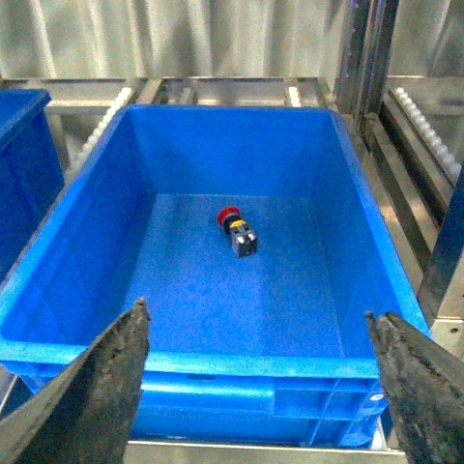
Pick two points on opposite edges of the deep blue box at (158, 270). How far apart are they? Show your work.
Real size ≈ 32.8 cm
Edges: (21, 264), (407, 281)
Size in pixels = √((407 - 21)² + (281 - 264)²) = 386 px
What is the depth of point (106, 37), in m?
1.082
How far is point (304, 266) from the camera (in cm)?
56.6
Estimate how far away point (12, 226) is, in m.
0.558
